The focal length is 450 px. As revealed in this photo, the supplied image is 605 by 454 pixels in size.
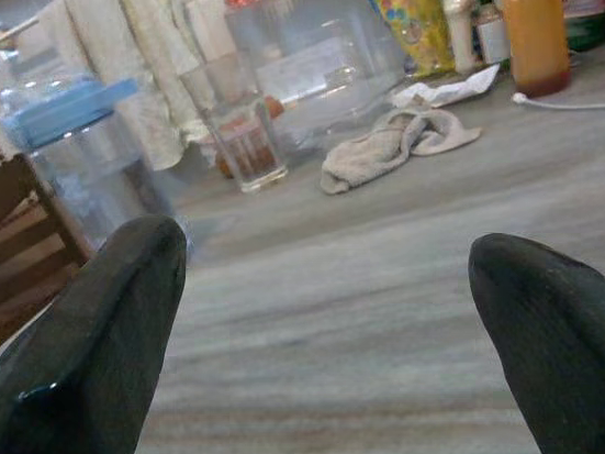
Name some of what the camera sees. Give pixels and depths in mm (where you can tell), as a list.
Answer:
- drinking glass (239,129)
- blue-lidded jar (80,159): 362 mm

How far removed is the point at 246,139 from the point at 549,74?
31.7 centimetres

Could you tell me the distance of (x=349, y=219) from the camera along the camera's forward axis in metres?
0.368

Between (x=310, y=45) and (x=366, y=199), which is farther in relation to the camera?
(x=310, y=45)

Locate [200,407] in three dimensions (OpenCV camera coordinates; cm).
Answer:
(-5.5, 9.6, 24.2)

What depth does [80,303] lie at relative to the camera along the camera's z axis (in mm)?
66

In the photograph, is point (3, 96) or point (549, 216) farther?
point (3, 96)

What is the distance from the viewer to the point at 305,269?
0.323 metres

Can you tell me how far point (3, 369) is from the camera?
0.192ft

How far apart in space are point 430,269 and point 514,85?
335mm

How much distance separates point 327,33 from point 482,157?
397mm

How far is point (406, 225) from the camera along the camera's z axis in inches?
12.72

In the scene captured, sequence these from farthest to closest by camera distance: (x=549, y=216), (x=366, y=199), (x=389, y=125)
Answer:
(x=389, y=125) > (x=366, y=199) > (x=549, y=216)

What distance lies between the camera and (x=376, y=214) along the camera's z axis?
1.168 ft

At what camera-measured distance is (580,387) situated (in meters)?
0.066

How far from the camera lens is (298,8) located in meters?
0.673

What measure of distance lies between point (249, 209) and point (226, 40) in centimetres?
40.0

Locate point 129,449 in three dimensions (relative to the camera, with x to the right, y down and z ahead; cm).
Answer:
(-2.9, 3.7, 7.5)
